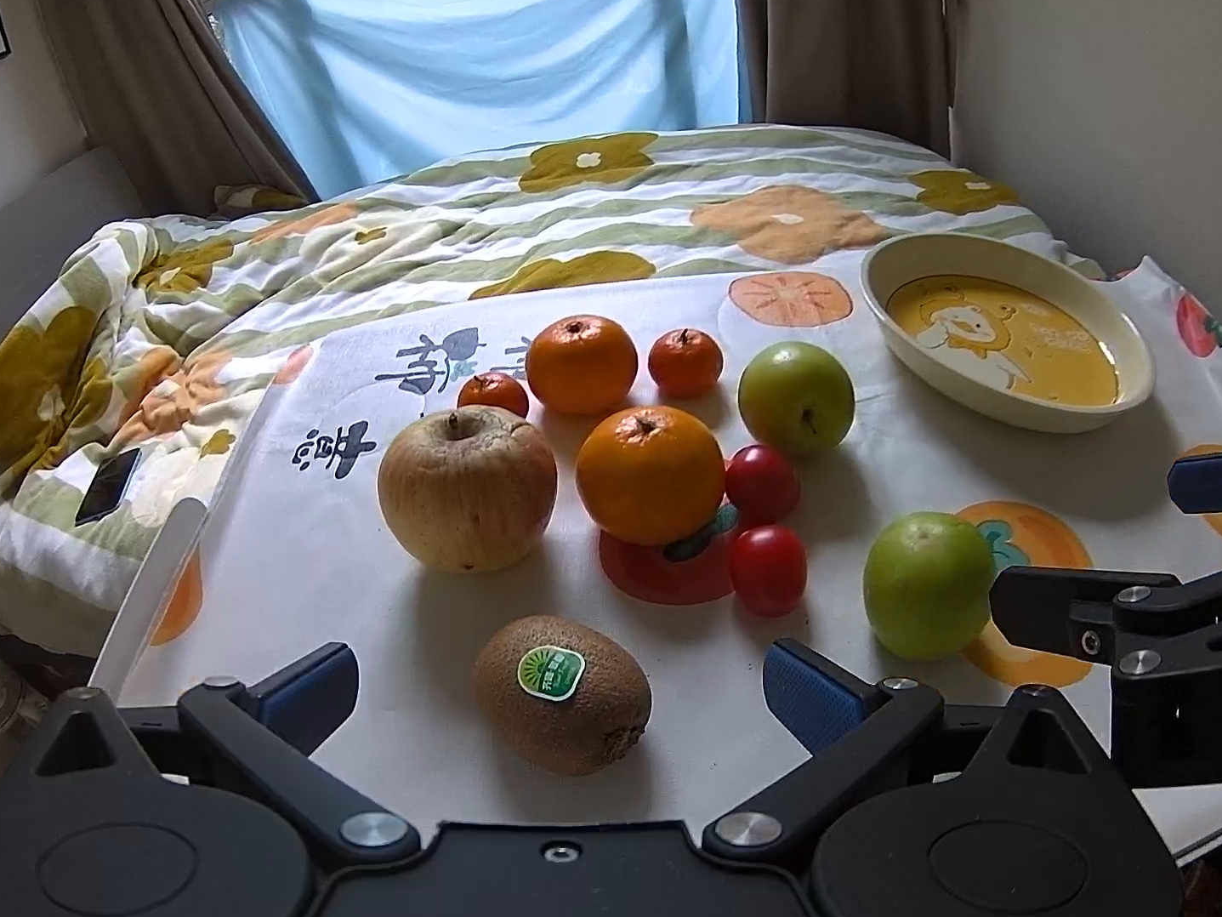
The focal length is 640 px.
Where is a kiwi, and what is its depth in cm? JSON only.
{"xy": [562, 694], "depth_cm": 18.9}
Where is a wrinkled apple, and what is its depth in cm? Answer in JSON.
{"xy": [467, 490], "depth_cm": 23.2}
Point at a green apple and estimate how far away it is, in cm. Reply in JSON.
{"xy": [796, 396], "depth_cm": 26.1}
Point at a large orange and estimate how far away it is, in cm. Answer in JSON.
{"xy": [650, 475], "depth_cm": 24.3}
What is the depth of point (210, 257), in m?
1.09
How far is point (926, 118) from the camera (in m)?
1.16
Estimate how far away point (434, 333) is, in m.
0.42
